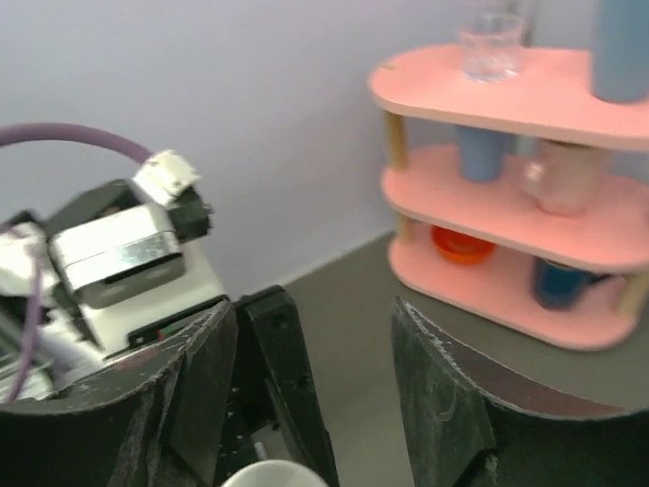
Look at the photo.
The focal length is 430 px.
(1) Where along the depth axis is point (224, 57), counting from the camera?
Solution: 0.603m
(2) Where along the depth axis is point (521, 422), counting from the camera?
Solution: 0.054m
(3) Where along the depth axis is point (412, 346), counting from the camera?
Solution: 0.115m
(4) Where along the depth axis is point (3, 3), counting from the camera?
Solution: 0.476m
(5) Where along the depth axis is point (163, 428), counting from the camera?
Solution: 0.076m
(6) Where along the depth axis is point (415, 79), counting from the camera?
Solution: 0.554m
